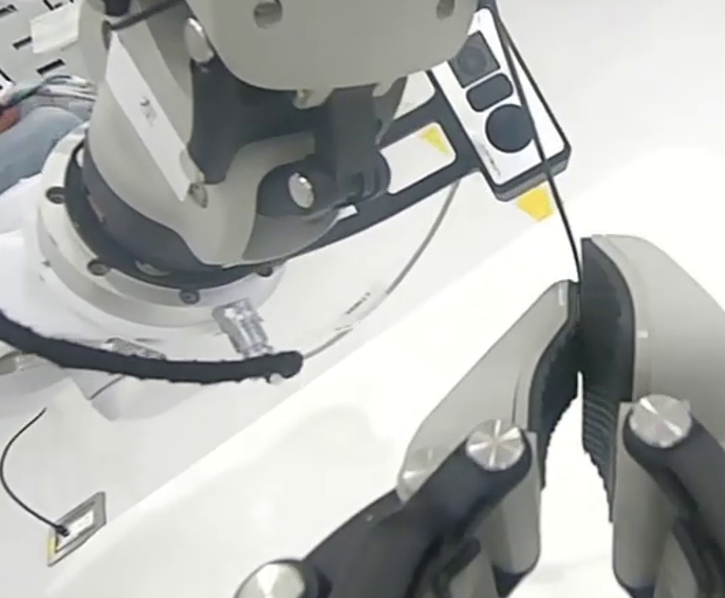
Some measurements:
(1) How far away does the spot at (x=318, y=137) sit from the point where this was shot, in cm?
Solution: Roughly 15.5 cm.
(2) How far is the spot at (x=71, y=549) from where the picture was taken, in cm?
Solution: The spot at (x=71, y=549) sits about 161.6 cm away.
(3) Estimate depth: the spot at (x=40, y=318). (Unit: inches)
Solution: I'd say 9.8 in.
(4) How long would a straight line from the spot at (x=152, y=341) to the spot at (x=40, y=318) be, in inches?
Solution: About 1.2 in apart.
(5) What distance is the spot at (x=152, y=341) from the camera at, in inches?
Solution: Roughly 10.1 in.
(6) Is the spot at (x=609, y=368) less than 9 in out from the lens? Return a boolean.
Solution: true
